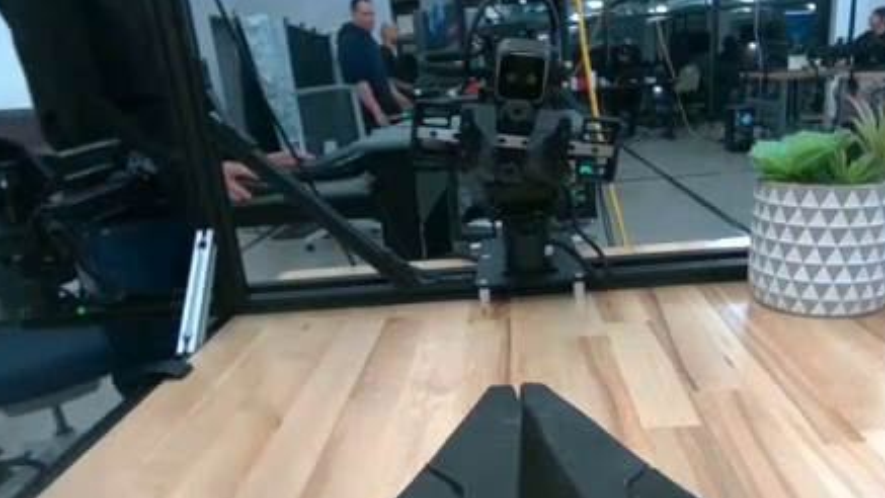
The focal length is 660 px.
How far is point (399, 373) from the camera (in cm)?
59.3
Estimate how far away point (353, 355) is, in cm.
64.6
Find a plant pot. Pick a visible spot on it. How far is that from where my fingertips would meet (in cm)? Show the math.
Where the fingertips would meet: pixel (520, 412), depth ≈ 10.9 cm
Plant pot: pixel (823, 227), depth ≈ 59.3 cm
Forward = object depth − fingertip depth = 59.3 − 10.9 = 48.4 cm
Right of the fingertips ≈ 32.4 cm
Down from the fingertips ≈ -8.5 cm
Distance = √(forward² + right² + down²) = √(48.4² + 32.4² + (-8.5)²) = 58.9 cm
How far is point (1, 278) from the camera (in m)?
0.86
